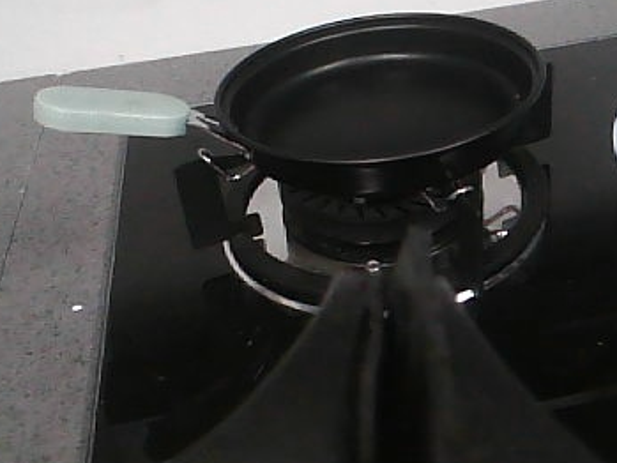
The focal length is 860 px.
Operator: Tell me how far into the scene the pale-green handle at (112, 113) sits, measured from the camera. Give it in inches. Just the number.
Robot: 14.8
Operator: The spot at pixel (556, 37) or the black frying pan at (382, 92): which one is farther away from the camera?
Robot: spot at pixel (556, 37)
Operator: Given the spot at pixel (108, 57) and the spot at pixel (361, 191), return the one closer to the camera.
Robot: spot at pixel (361, 191)
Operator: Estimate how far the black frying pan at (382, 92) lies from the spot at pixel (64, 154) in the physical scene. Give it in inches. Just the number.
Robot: 9.3
